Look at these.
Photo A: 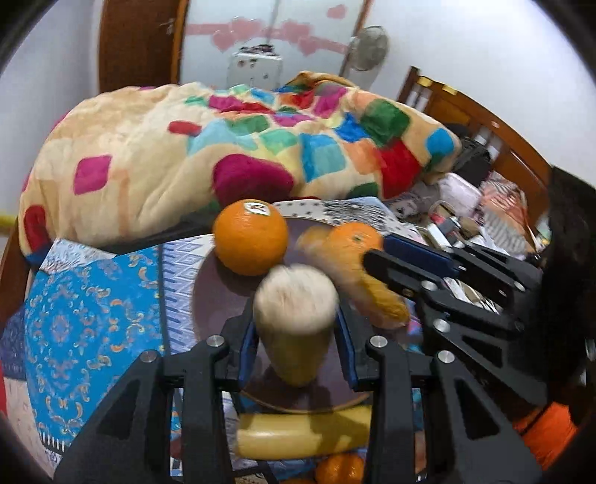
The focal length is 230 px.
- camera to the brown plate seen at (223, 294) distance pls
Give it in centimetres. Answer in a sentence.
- Relative to the camera, the brown plate seen at (223, 294) sits at a depth of 18.8 cm.
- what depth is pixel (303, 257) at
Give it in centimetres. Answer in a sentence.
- The depth of pixel (303, 257) is 23.0 cm.
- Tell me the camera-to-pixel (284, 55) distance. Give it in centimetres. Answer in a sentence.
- From the lens, pixel (284, 55) is about 143.1 cm away.
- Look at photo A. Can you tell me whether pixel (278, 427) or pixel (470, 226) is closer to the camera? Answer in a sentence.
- From the camera's viewpoint, the closer of pixel (278, 427) and pixel (470, 226) is pixel (278, 427).
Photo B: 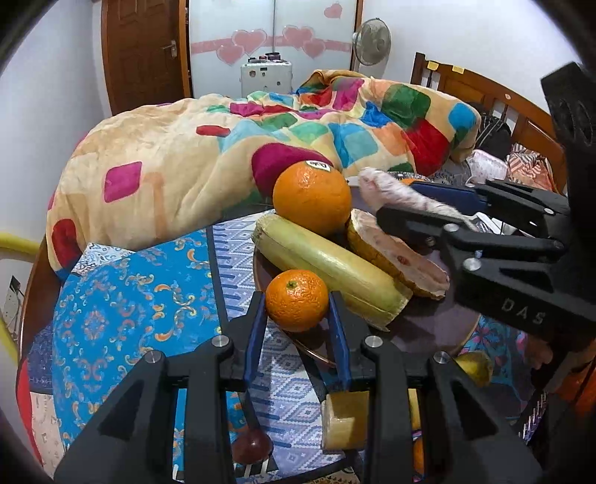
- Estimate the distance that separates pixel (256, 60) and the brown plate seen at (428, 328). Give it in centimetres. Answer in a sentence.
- The vector from pixel (256, 60) to the brown plate seen at (428, 328) has a length of 175.3 cm.
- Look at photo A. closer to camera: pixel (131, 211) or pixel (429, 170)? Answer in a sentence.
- Between pixel (131, 211) and pixel (429, 170), the one that comes first in depth is pixel (131, 211).
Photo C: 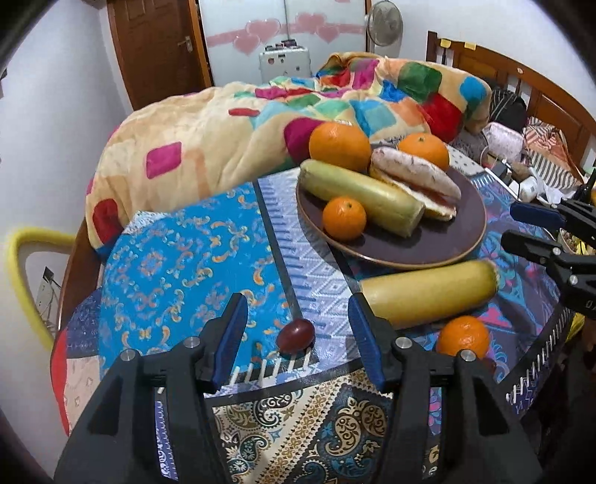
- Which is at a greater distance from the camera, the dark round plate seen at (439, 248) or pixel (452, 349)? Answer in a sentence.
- When the dark round plate seen at (439, 248) and pixel (452, 349) are compared by camera distance, the farther is the dark round plate seen at (439, 248).
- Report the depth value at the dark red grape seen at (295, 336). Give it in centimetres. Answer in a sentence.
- The estimated depth of the dark red grape seen at (295, 336) from the camera is 13.2 cm.
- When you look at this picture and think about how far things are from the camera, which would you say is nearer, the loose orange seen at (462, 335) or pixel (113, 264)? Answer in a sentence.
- Checking the loose orange seen at (462, 335) against pixel (113, 264), the one with less depth is the loose orange seen at (462, 335).
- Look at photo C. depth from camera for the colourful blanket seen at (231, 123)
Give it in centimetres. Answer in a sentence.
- The camera is separated from the colourful blanket seen at (231, 123) by 45.1 cm.
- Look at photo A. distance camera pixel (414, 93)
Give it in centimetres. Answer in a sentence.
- The z-distance from the camera to pixel (414, 93) is 120.5 cm.
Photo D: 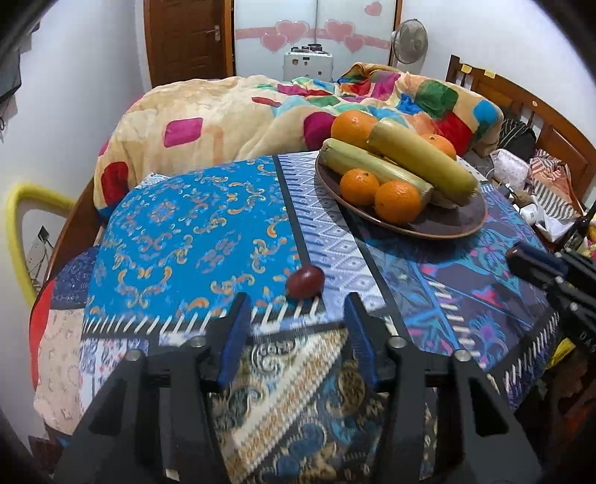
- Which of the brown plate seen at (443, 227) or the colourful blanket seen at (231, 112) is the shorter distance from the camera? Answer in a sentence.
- Out of the brown plate seen at (443, 227) and the colourful blanket seen at (231, 112), closest to the camera is the brown plate.
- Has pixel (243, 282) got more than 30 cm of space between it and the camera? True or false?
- False.
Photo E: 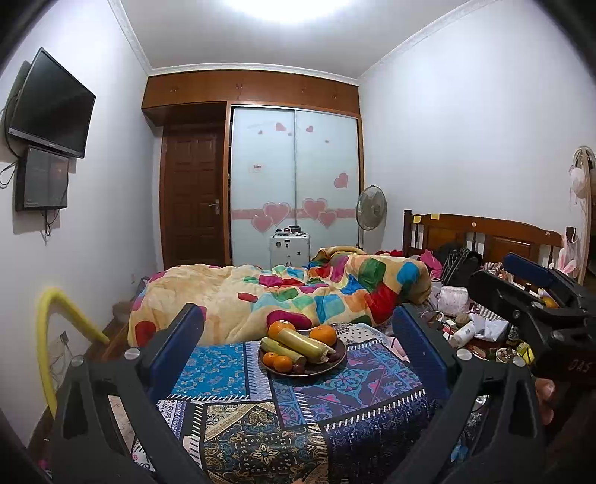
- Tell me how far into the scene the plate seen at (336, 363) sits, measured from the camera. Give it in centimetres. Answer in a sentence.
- In camera coordinates, the plate seen at (336, 363) has a depth of 40.8 cm.
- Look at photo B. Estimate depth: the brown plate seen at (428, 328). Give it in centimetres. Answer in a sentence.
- Along the camera's viewing axis, the brown plate seen at (428, 328) is 13.7 cm out.
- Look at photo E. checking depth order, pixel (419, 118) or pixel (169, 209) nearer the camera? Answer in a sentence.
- When pixel (419, 118) and pixel (169, 209) are compared by distance to the camera, the closer is pixel (419, 118).
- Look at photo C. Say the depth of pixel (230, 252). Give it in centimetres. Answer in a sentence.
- The distance between the lens and pixel (230, 252) is 19.8 cm.
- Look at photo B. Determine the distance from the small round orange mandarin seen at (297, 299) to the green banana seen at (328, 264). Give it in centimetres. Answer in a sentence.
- A string stretched from the small round orange mandarin seen at (297, 299) to the green banana seen at (328, 264) would measure 4.1 cm.
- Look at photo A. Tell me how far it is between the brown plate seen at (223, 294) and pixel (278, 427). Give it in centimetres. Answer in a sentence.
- The segment joining the brown plate seen at (223, 294) and pixel (278, 427) has a length of 12.0 cm.
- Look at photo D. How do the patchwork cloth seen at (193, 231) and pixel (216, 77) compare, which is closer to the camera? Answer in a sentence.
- Between the patchwork cloth seen at (193, 231) and pixel (216, 77), the one more in the foreground is the patchwork cloth seen at (193, 231).
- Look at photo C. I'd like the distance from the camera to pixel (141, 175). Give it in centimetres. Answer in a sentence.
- Relative to the camera, pixel (141, 175) sits at a depth of 40.8 cm.
